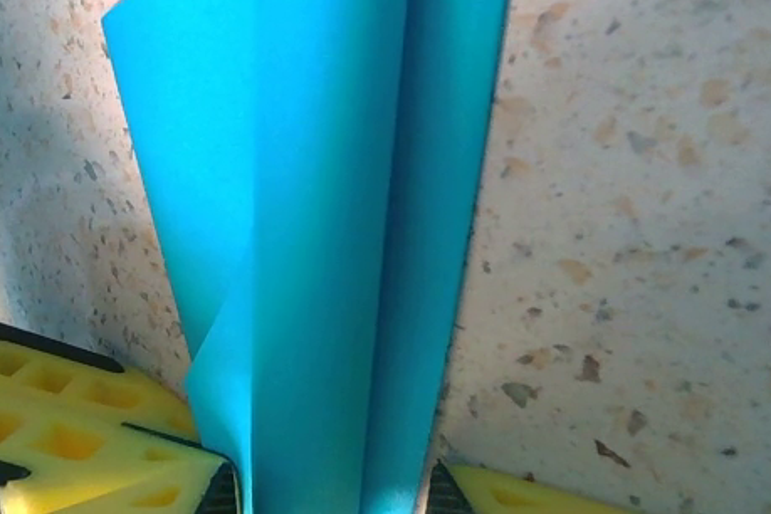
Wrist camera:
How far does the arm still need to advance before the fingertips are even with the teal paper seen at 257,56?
1.5 centimeters along the approach axis.
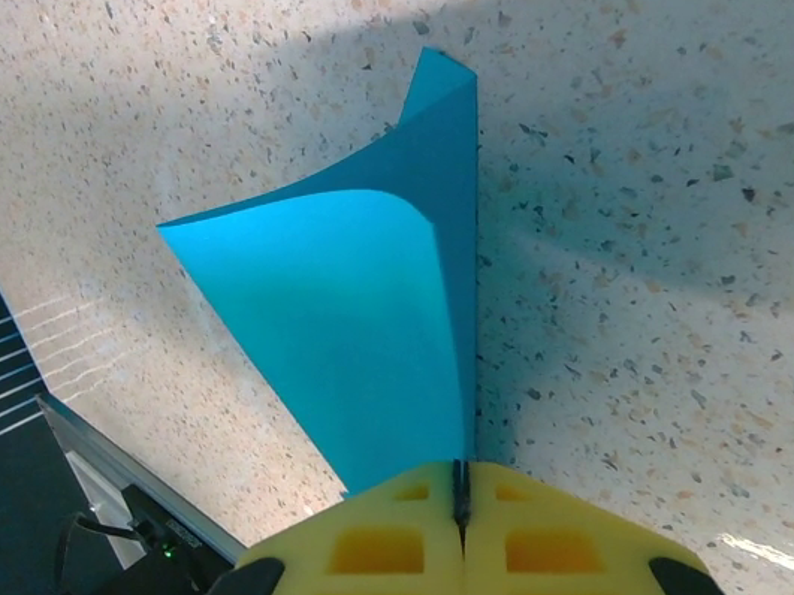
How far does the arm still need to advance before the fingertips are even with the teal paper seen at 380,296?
3.5 centimeters along the approach axis.
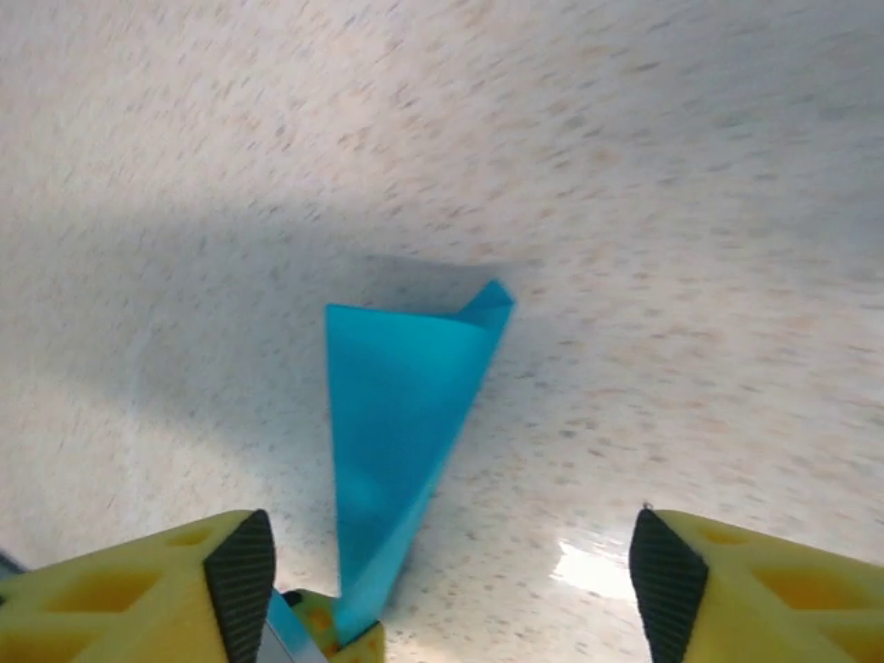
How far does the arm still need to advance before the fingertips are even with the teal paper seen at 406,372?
13.3 centimeters along the approach axis.
